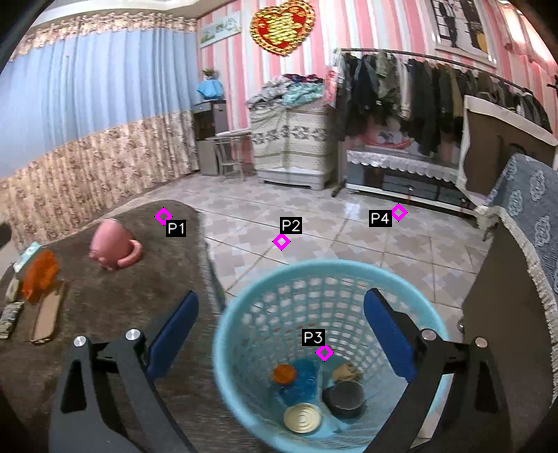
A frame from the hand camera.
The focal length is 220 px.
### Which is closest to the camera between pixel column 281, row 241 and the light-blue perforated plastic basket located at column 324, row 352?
The light-blue perforated plastic basket located at column 324, row 352

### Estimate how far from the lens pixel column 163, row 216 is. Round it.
About 0.4 m

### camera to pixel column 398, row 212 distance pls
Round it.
About 1.5 m

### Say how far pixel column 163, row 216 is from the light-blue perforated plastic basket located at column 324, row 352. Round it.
About 0.4 m

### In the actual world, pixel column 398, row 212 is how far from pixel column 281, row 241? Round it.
About 1.0 m

